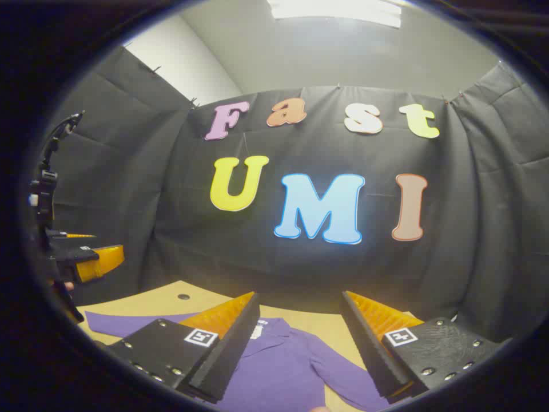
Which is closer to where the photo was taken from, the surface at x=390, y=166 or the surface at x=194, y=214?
the surface at x=390, y=166
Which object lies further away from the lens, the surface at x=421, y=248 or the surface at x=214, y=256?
the surface at x=214, y=256
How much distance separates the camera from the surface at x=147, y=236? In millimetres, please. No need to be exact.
856mm
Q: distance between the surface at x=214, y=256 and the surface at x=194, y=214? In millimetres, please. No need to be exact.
254mm
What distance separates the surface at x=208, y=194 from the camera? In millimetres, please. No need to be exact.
862mm
